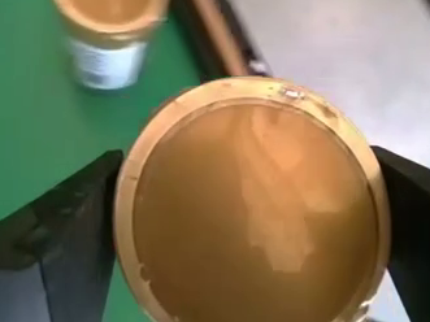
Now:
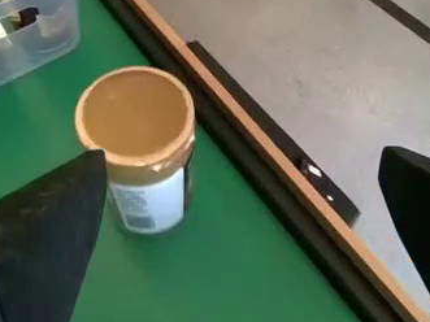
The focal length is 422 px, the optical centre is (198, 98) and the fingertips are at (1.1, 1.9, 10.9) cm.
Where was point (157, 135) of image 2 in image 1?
[125, 9]
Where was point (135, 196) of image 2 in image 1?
[93, 56]
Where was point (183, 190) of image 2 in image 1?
[137, 60]
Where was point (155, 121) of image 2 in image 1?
out of view
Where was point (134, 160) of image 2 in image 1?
[100, 26]
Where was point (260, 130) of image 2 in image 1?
[218, 22]
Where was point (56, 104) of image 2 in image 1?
out of view
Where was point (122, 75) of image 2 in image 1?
out of view
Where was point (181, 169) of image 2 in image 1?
[140, 44]
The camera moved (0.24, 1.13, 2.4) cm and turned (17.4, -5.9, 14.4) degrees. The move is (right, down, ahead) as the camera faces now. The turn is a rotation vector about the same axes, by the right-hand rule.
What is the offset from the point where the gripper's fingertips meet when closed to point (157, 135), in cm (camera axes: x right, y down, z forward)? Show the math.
Same point in image 1: (125, 9)
Lens distortion: small
Without the rotation = (125, 9) rotated by (-17.4, 5.9, -14.4) degrees = (166, 153)
Disparity in y = 153 - 135 = 18 px
Pixels from centre = 153 - 98 = 55 px
Depth = (focal length * move down - pixels from centre * move ahead) / disparity = (422 * 1.13 - 55 * 2.4) / 18 = (476.86 - 132) / 18 = 344.86 / 18 = 19.2 cm
Right of the camera = (x - centre x) * depth / focal length = (157 - 198) * 19.2 / 422 = -1.9 cm
Down from the camera = (y - centre y) * depth / focal length = (135 - 98) * 19.2 / 422 = 1.7 cm
Offset = (right, down, depth) - fingertips = (-1.9, 1.7, 19.2) - (1.1, 1.9, 10.9) = (-3.0, -0.2, 8.3) cm
If I closed now, would that point be between the fingertips? no
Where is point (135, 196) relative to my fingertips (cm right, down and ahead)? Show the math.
Same point in image 1: (93, 56)
Lens distortion: small
Without the rotation = (93, 56) rotated by (-17.4, 5.9, -14.4) degrees = (145, 206)
Disparity in x = 145 - 135 = 10 px
Pixels from centre = 145 - 198 = -53 px
Depth = (focal length * move right - pixels from centre * move ahead) / disparity = (422 * 0.24 - (-53) * 2.4) / 10 = (101.28 - (-127.2)) / 10 = 228.48 / 10 = 22.8 cm
Right of the camera = (x - centre x) * depth / focal length = (135 - 198) * 22.8 / 422 = -3.4 cm
Down from the camera = (y - centre y) * depth / focal length = (196 - 98) * 22.8 / 422 = 5.3 cm
Offset = (right, down, depth) - fingertips = (-3.4, 5.3, 22.8) - (1.1, 1.9, 10.9) = (-4.5, 3.4, 11.9) cm
If I closed now, would that point be between the fingertips? no
